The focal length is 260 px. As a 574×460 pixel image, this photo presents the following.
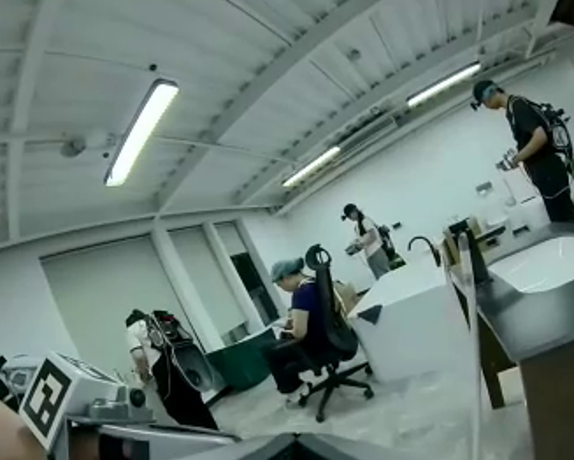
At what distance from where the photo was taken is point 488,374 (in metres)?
0.869

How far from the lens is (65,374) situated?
15.6 centimetres

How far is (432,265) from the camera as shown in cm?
204.3

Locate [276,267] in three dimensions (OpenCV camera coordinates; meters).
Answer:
(-0.073, 0.254, 1.804)

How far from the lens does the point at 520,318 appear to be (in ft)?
1.119

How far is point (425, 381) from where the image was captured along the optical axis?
1.374 metres

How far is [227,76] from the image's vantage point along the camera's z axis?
2.382m

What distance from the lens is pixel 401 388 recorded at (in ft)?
4.704

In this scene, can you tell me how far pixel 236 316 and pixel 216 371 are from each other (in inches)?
50.32

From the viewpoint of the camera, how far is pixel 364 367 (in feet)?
6.321

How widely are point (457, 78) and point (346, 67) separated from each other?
170.6cm

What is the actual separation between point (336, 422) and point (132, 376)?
2345 millimetres

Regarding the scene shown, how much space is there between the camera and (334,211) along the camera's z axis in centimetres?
532.5

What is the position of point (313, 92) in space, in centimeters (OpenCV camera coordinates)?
(29.6, -167.0, 318.7)

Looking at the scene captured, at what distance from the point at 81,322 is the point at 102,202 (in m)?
1.424

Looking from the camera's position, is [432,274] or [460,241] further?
[432,274]

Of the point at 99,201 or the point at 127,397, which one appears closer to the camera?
the point at 127,397

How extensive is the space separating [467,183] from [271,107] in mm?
3472

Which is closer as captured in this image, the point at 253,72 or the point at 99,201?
the point at 253,72

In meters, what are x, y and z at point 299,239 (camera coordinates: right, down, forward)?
(0.257, 0.199, 5.675)

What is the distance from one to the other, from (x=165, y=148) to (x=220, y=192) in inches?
66.96

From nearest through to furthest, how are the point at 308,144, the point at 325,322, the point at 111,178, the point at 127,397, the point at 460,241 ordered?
the point at 127,397 < the point at 460,241 < the point at 325,322 < the point at 111,178 < the point at 308,144

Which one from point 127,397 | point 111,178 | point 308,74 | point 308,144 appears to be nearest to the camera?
point 127,397
